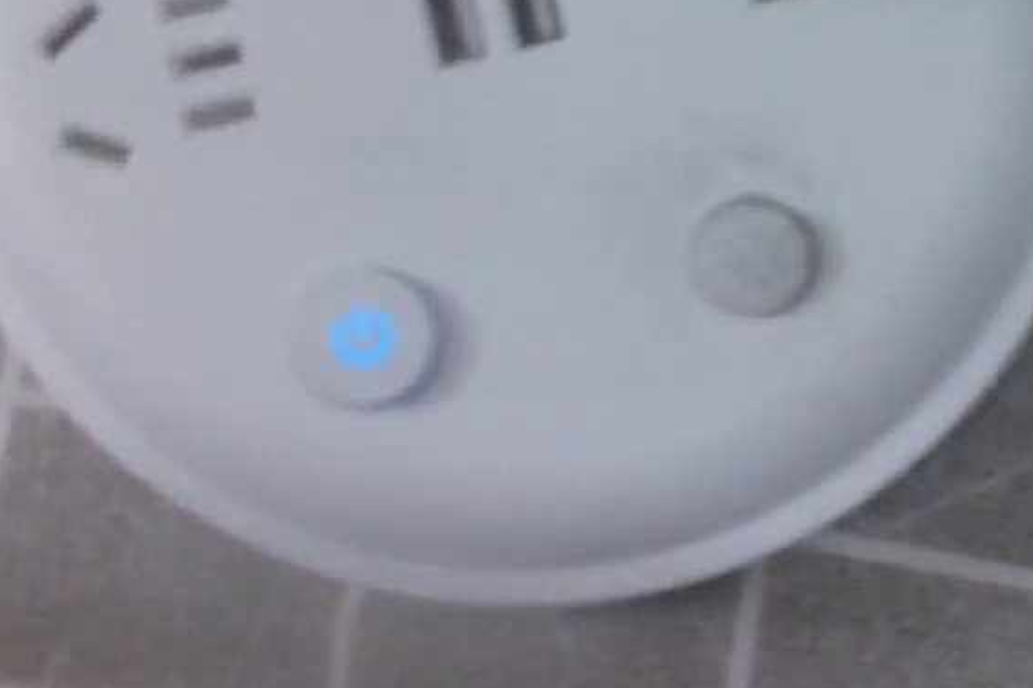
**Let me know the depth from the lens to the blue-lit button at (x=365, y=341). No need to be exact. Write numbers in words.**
one hundred seventy-three millimetres

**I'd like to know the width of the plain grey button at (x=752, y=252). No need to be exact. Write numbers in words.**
thirteen millimetres

